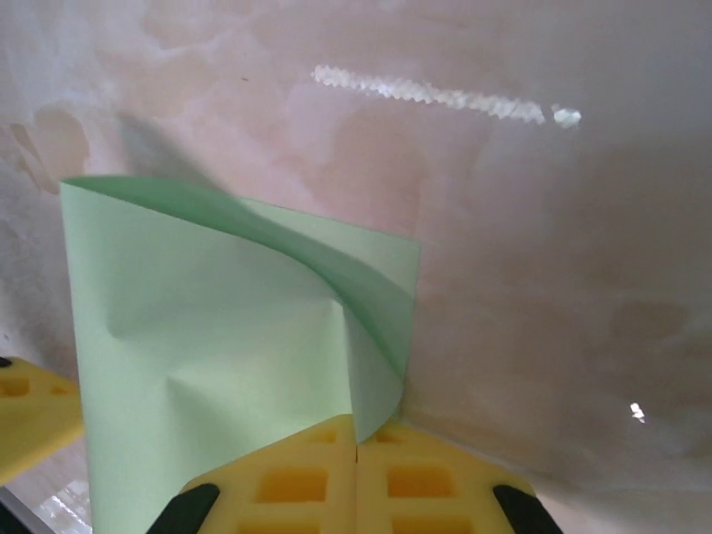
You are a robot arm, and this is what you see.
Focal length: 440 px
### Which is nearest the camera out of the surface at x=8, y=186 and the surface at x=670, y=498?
The surface at x=670, y=498.

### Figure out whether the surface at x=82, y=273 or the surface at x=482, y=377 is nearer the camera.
The surface at x=482, y=377.

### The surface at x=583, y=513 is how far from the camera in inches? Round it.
Approximately 3 in.

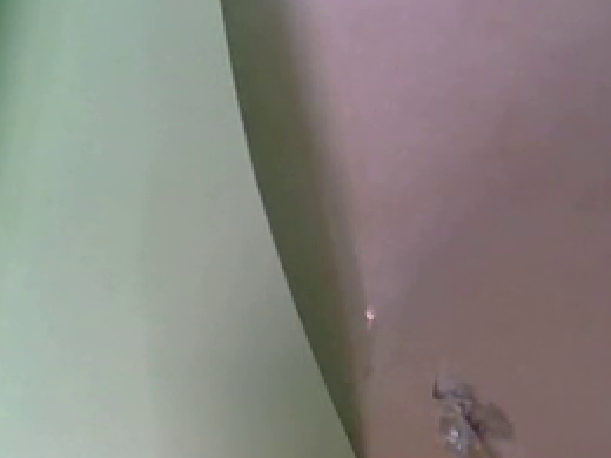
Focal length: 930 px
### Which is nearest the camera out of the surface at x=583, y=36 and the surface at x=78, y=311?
The surface at x=583, y=36.

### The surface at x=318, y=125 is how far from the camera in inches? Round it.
Approximately 3 in.

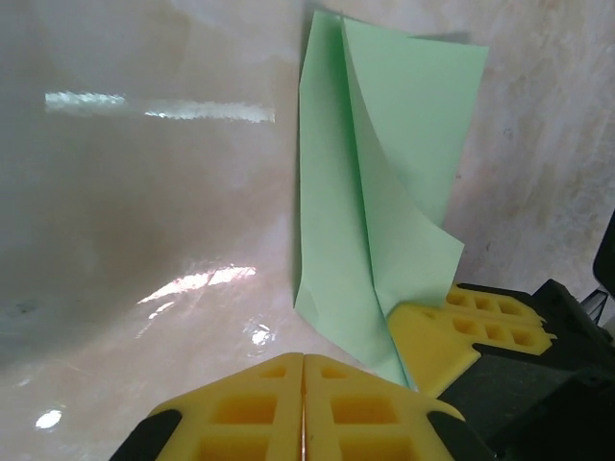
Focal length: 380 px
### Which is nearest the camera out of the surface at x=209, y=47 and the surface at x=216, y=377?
The surface at x=209, y=47.

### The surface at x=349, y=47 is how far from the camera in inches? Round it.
Approximately 5 in.

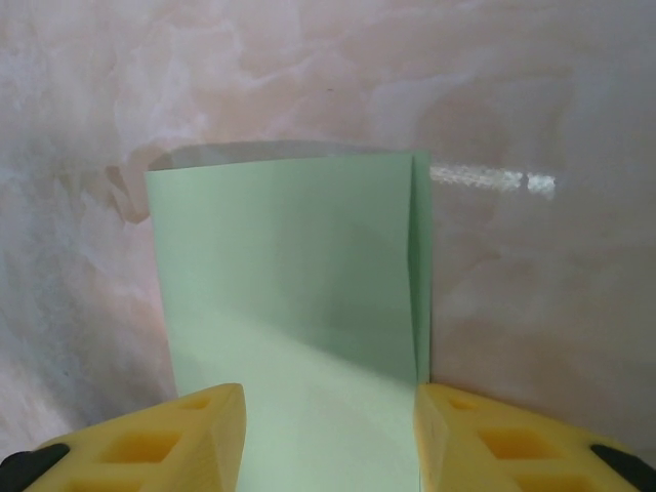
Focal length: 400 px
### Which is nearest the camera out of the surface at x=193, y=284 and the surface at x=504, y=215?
The surface at x=504, y=215.

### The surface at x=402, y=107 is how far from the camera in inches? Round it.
Approximately 3 in.

